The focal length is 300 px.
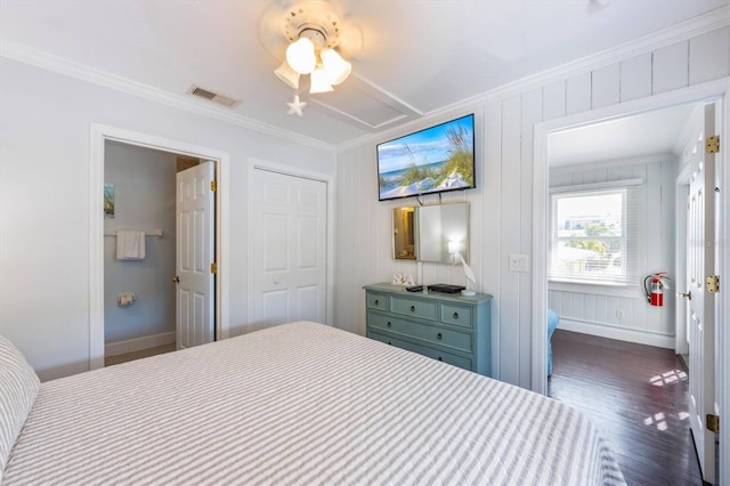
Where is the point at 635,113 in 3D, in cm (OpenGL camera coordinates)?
(159, 76, -174)

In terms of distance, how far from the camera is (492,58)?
1854mm

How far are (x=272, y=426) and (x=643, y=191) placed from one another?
16.8 ft

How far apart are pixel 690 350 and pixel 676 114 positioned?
2.08 meters

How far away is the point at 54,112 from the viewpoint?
6.07 ft

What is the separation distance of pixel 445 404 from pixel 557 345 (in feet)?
11.7

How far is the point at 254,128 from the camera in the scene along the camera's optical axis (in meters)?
2.79

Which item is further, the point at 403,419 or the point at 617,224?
the point at 617,224

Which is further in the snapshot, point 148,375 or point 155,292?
point 155,292

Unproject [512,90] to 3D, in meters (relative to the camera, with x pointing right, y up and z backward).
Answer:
(1.08, 1.11, -2.16)

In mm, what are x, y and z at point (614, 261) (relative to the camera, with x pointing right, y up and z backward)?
(3497, -264, -4145)

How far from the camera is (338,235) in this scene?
3.54 metres

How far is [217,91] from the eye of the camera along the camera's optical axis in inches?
87.8

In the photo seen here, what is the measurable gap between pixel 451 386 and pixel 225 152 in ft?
8.30

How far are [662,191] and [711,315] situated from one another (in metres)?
3.12

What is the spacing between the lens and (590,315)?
4258 millimetres

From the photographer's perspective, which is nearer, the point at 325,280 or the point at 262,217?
the point at 262,217

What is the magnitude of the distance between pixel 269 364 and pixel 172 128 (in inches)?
79.6

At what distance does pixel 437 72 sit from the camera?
1988 millimetres

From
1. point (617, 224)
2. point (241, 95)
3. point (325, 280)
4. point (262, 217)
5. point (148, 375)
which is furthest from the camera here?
point (617, 224)

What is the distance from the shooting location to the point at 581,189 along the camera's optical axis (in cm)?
437

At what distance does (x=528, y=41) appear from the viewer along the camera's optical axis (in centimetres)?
169

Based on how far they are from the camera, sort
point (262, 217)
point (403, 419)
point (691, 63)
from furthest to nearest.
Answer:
point (262, 217), point (691, 63), point (403, 419)
